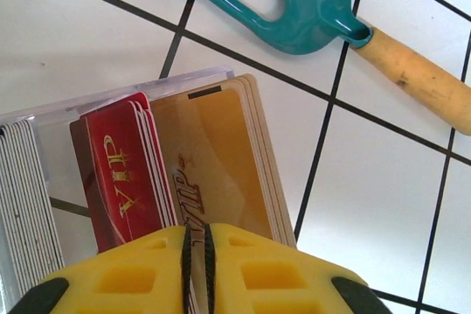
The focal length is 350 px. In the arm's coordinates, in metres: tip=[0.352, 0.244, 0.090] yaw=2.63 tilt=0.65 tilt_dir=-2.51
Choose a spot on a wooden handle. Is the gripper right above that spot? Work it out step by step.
Wooden handle: at (414, 74)
Where the gripper would land: (148, 205)
Gap right in the image: about 0.155 m
Gap up in the image: about 0.069 m
Image right, in the arm's axes = (cos(yaw), sin(yaw)) = (cos(2.63), sin(2.63)) = (-0.872, 0.490)
Image up, in the arm's axes = (-sin(yaw), cos(yaw)) = (-0.490, -0.872)
Move = gap right * image right + gap up * image up = 0.155 * (-0.872, 0.490) + 0.069 * (-0.490, -0.872) = (-0.169, 0.016) m
Goal = tip + move = (0.352, 0.244) + (-0.169, 0.016) = (0.183, 0.260) m
Distance to move = sqrt((-0.169)^2 + 0.016^2) = 0.170 m
Lined up (within 0.02 m)? 0.170 >= 0.02, so no
